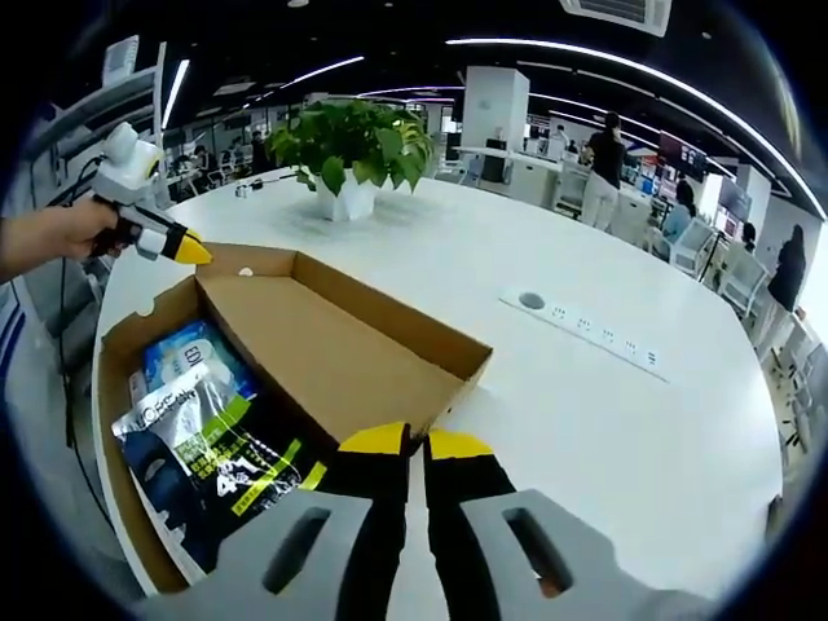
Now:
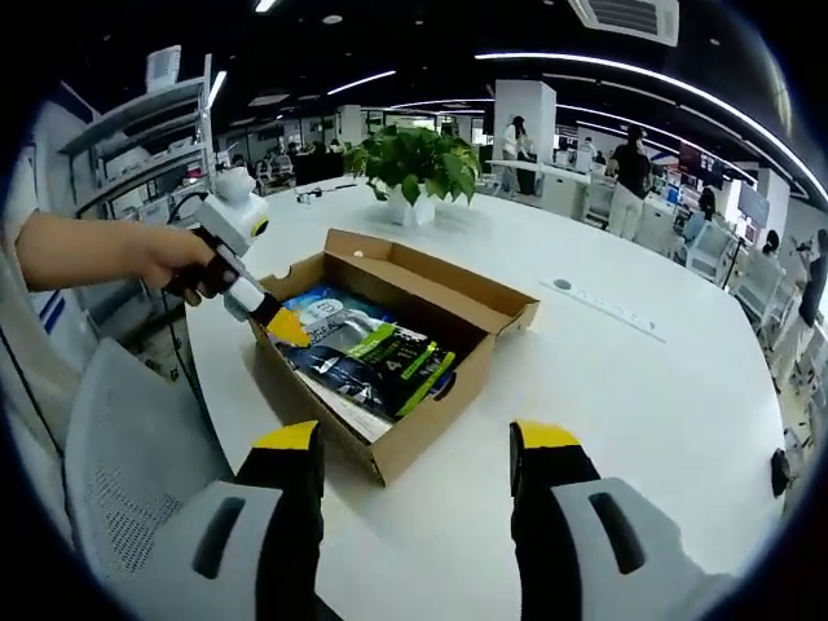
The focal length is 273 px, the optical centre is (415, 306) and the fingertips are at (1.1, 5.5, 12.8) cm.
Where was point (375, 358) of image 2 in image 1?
[207, 467]
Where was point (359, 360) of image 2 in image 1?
[185, 469]
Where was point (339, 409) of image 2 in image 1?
[164, 539]
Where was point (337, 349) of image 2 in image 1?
[167, 444]
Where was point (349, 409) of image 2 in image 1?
[173, 543]
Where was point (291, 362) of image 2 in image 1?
[126, 455]
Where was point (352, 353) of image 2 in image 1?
[182, 454]
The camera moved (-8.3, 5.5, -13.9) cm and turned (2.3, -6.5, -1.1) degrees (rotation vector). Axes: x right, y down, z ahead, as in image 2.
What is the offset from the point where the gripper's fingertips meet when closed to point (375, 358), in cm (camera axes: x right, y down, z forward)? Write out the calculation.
Match in image 1: (207, 467)
Lens distortion: too large to triangulate
Depth ≈ 26.3 cm
Right of the camera = (x - centre x) · depth / focal length = (375 - 415) · 26.3 / 273 = -3.9 cm
Down from the camera = (y - centre y) · depth / focal length = (358 - 306) · 26.3 / 273 = 5.0 cm
Offset = (right, down, depth) - fingertips = (-3.9, 5.0, 26.3) - (1.1, 5.5, 12.8) = (-5.0, -0.5, 13.5) cm
Between the fingers? no
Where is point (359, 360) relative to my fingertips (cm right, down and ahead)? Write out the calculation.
Match in image 1: (185, 469)
Lens distortion: too large to triangulate
Depth ≈ 25.4 cm
Right of the camera ≈ -5.4 cm
Down from the camera ≈ 5.2 cm
Offset = (right, down, depth) - fingertips = (-5.4, 5.2, 25.4) - (1.1, 5.5, 12.8) = (-6.5, -0.3, 12.6) cm
Between the fingers? no
